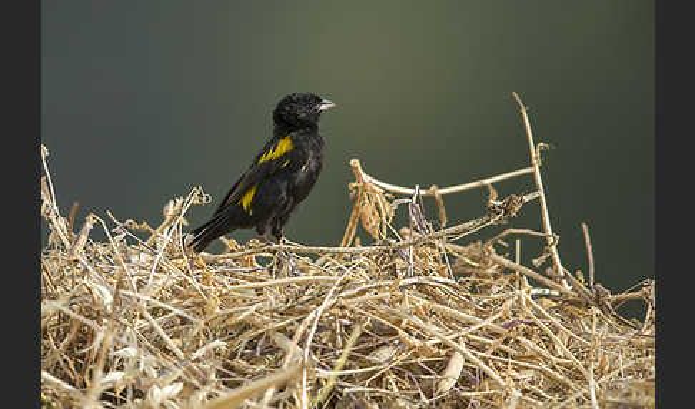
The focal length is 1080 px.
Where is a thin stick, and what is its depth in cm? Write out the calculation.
Pixel: (372, 249)
Edges: (206, 260), (535, 198)
Apparent size = sqrt((535 - 206)**2 + (260 - 198)**2) = 335 px
Physical size ~ 22.5 cm
Distance = focal length * physical size / apparent size = 1080 * 22.5 / 335 = 72.5 cm
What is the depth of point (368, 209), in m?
0.835
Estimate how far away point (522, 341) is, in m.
0.687
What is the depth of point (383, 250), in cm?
73.3
